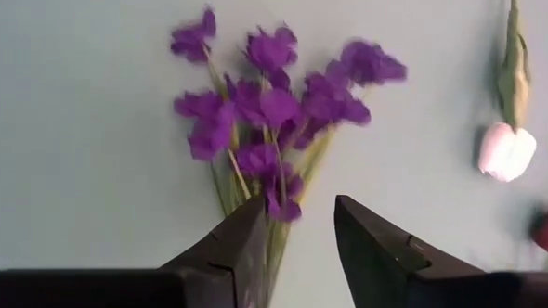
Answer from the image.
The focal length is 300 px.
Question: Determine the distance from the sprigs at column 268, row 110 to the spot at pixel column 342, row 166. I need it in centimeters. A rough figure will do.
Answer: approximately 9 centimeters

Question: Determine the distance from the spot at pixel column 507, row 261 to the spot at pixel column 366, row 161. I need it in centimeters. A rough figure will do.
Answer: approximately 18 centimeters

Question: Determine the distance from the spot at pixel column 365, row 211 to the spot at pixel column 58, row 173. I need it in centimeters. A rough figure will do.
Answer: approximately 18 centimeters

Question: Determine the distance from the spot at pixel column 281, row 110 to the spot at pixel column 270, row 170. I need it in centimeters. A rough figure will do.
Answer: approximately 4 centimeters

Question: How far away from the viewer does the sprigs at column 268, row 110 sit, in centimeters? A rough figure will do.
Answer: approximately 15 centimeters

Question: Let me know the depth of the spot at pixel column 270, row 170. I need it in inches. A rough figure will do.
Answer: approximately 7 inches

